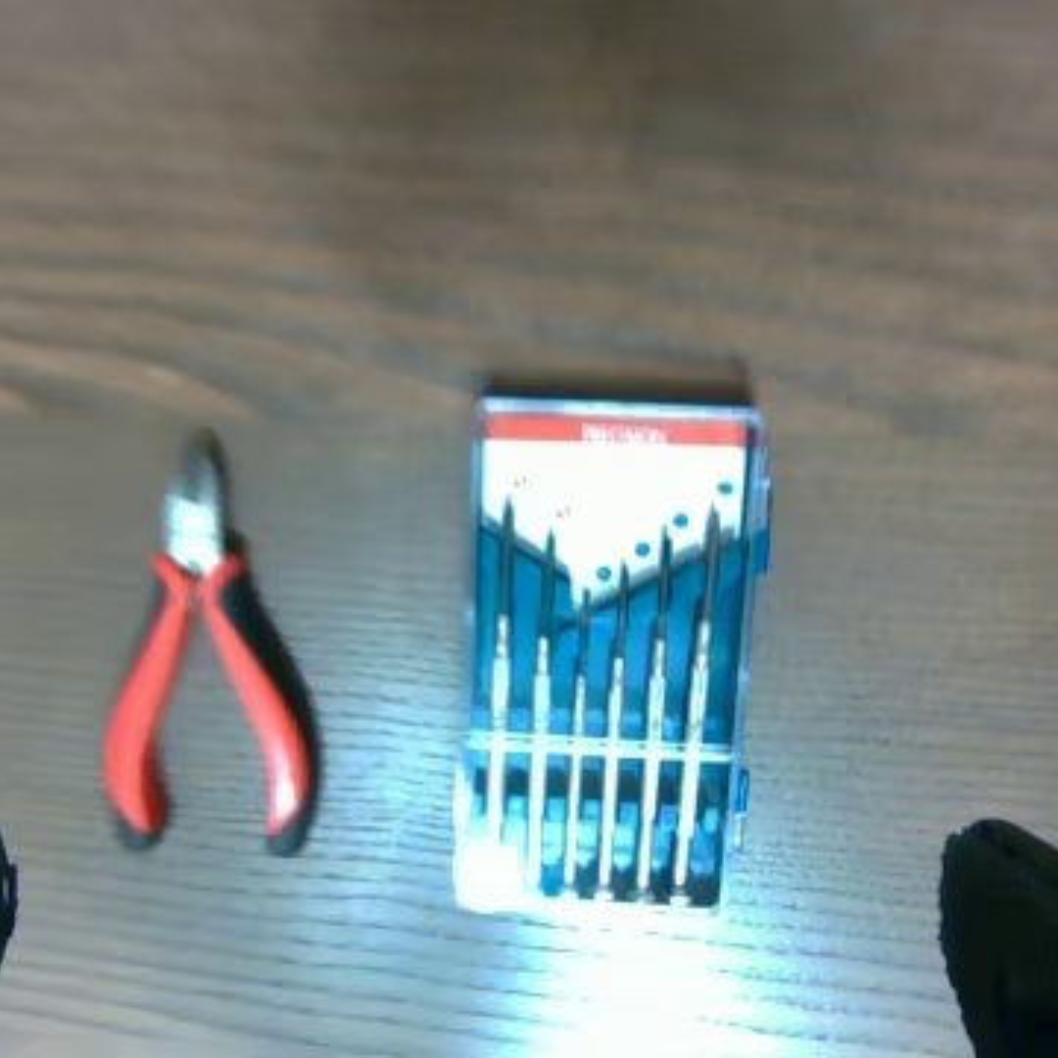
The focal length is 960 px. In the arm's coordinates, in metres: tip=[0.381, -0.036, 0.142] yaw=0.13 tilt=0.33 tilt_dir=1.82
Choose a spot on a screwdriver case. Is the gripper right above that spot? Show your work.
Screwdriver case: at (624, 483)
Spot straight below the gripper: (498, 591)
Error right in the image ≈ 0.031 m
Error up in the image ≈ 0.027 m
Image right, in the arm's axes = (cos(yaw), sin(yaw)) = (cos(0.13), sin(0.13)) = (0.992, 0.130)
Image up, in the arm's axes = (-sin(yaw), cos(yaw)) = (-0.130, 0.992)
Move = error right · image right + error up · image up = 0.031 · (0.992, 0.130) + 0.027 · (-0.130, 0.992) = (0.027, 0.031) m
Target = tip + move = (0.381, -0.036) + (0.027, 0.031) = (0.408, -0.005) m
Length of the move = √(0.027² + 0.031²) = 0.041 m
Lined up (within 0.02 m)? 0.041 ≥ 0.02, so no
